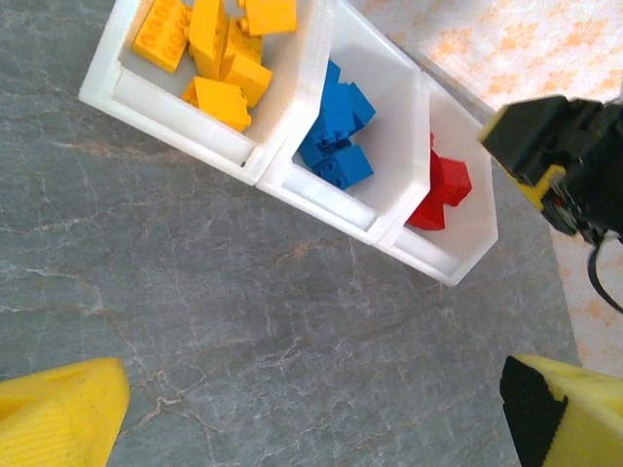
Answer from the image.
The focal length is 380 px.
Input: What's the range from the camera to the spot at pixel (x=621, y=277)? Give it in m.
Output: Looks like 0.625 m.
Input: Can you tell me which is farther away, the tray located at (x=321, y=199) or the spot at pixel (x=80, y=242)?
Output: It would be the tray located at (x=321, y=199).
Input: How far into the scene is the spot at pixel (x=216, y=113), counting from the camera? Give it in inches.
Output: 10.5 in.
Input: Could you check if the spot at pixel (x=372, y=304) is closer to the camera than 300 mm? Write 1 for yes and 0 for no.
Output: 0
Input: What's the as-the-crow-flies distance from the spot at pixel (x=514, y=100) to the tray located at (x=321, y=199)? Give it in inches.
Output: Close to 22.7 in.
